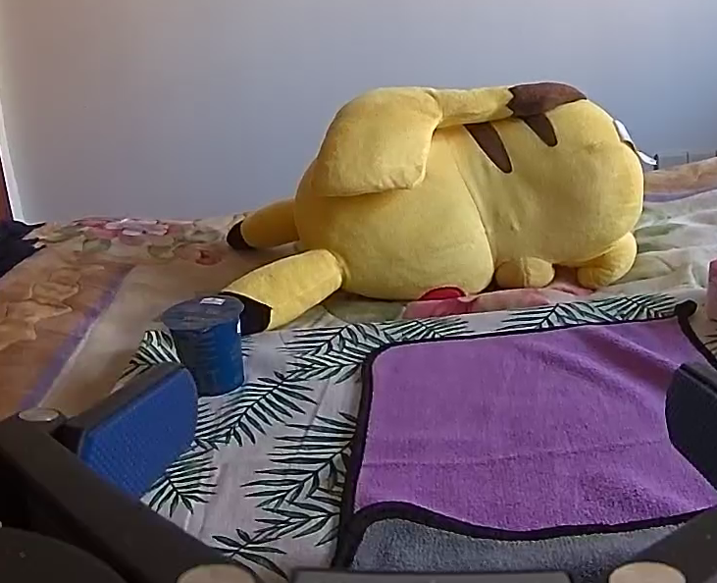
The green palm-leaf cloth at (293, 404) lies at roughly 56.5 centimetres from the camera.
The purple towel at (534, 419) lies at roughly 49.5 centimetres from the camera.
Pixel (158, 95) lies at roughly 176.6 centimetres from the camera.
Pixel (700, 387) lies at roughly 11.8 centimetres from the camera.
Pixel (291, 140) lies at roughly 178.7 centimetres from the camera.
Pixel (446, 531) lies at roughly 37.5 centimetres from the camera.
